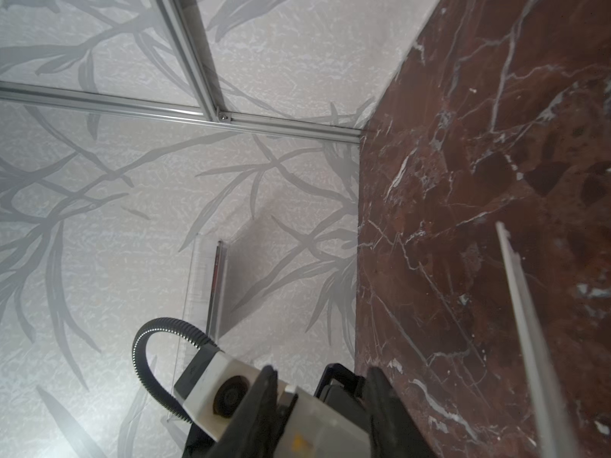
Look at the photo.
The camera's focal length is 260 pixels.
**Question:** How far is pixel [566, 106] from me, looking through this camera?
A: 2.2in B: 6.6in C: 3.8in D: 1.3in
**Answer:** B

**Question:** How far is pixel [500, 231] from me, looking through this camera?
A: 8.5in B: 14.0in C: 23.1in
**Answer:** A

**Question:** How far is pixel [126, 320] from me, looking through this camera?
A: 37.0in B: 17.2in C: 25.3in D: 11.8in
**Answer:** C

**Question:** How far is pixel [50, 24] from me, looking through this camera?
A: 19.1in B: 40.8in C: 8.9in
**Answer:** A

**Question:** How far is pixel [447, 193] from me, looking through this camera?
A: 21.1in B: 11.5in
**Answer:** B

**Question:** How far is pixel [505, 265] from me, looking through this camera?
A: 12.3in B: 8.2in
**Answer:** B

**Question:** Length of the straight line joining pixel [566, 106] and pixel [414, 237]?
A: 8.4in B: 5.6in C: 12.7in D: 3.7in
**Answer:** A

